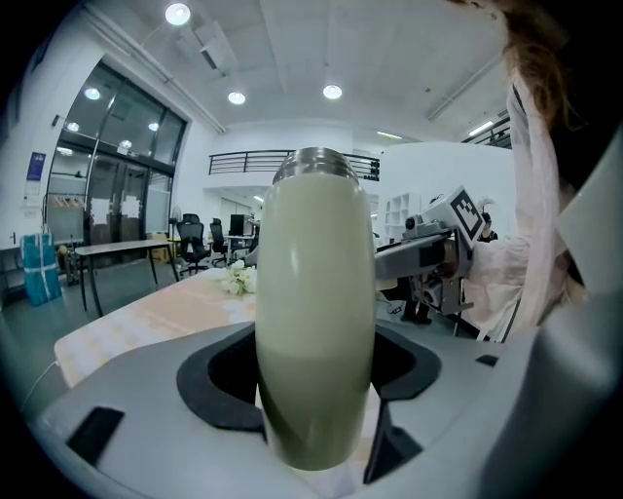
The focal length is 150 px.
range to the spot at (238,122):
3.94 m
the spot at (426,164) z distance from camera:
2.42 m
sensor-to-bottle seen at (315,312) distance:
0.07 m
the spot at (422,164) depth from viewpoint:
2.52 m
